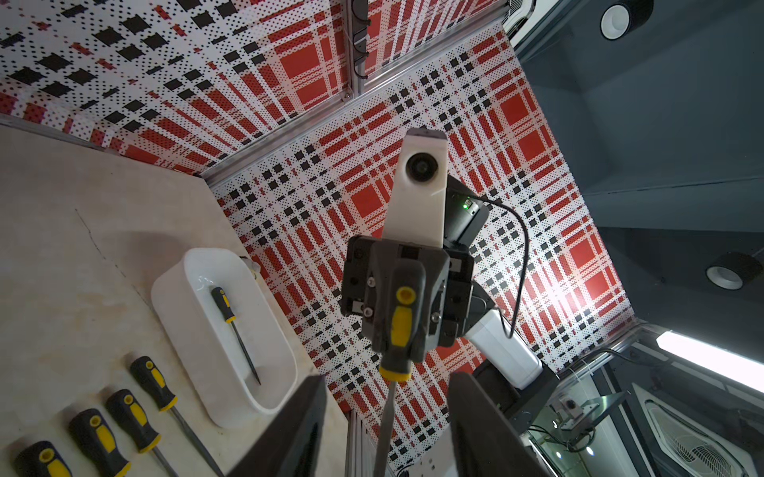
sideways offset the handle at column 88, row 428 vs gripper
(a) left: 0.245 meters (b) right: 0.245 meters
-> (a) left: 0.245 meters
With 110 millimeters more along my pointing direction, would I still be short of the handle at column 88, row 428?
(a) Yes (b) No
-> (b) No
